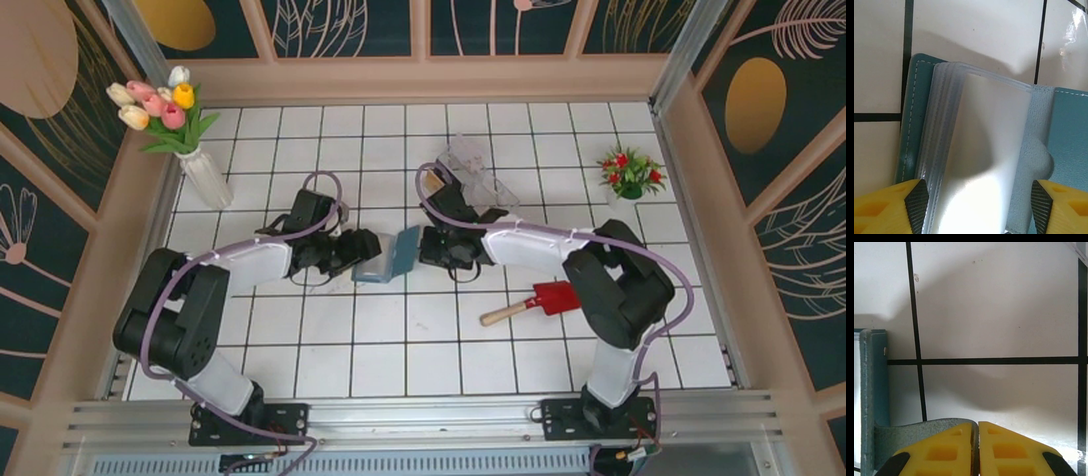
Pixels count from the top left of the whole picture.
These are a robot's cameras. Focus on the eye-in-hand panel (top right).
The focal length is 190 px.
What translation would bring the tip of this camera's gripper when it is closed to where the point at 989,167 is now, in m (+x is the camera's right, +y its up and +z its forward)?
(0.006, 0.009, 0.007)

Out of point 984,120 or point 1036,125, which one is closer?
point 984,120

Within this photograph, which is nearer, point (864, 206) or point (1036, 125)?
point (864, 206)

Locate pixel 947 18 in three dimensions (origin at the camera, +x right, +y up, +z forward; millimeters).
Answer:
(-12, 52, 101)

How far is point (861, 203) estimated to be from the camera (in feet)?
0.228

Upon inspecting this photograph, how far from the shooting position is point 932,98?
0.091 metres

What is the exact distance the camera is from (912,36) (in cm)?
9.3

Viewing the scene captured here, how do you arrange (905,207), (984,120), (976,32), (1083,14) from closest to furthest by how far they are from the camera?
1. (905,207)
2. (984,120)
3. (976,32)
4. (1083,14)

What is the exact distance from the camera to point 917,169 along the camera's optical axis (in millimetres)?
95

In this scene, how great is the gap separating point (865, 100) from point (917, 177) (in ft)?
0.142

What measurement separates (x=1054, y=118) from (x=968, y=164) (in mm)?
59

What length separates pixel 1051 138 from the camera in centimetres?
11.1

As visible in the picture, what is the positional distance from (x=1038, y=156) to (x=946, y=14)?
0.095m

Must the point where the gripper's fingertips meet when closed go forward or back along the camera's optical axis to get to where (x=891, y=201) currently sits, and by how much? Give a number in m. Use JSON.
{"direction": "back", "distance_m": 0.023}

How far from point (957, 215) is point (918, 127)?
1.83 inches

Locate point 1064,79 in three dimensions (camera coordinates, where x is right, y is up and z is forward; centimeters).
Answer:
(8.5, 3.4, 17.3)

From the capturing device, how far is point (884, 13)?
0.085 meters

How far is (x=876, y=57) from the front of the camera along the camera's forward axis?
86 mm

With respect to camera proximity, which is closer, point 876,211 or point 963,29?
point 876,211

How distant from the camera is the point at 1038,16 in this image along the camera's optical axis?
140mm

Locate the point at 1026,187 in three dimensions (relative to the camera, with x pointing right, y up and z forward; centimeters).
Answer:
(3.5, -4.4, 12.0)

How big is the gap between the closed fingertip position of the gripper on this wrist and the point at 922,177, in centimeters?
2.8

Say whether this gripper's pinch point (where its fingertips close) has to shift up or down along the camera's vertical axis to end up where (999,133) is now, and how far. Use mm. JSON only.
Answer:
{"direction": "up", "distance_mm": 26}

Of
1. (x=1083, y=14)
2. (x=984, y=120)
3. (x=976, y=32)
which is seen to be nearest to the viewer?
(x=984, y=120)

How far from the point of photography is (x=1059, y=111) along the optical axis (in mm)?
111

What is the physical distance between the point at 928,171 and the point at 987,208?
0.137 ft

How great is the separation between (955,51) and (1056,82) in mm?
102
